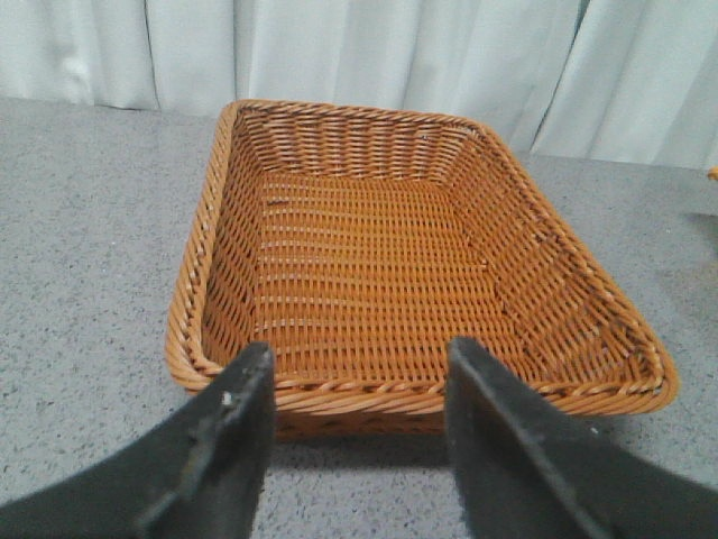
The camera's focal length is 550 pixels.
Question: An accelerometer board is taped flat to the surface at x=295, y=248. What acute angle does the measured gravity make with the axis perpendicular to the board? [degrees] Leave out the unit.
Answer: 1

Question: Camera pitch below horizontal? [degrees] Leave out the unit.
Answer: 36

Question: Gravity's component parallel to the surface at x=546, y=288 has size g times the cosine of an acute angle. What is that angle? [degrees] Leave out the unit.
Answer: 28

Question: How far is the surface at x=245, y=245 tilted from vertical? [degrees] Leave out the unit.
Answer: 29

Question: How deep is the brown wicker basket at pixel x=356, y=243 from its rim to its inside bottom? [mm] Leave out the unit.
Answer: 57

